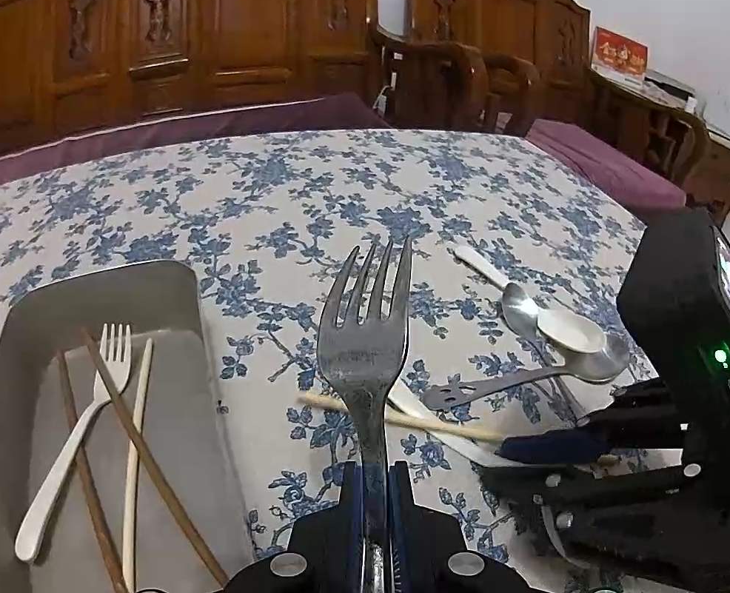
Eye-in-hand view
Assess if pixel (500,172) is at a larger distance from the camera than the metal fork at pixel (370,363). yes
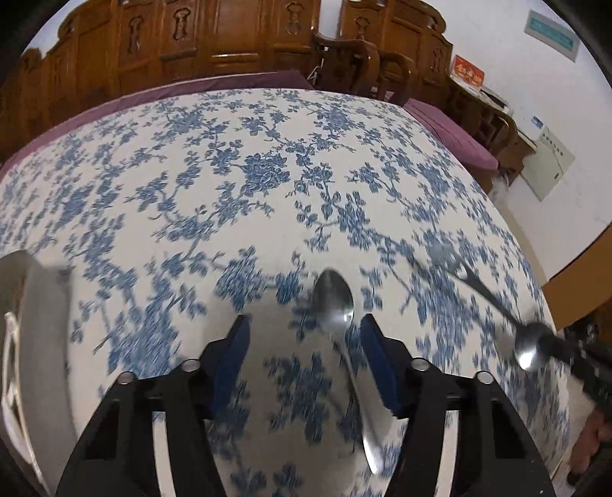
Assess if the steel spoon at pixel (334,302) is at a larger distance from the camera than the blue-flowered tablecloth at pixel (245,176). no
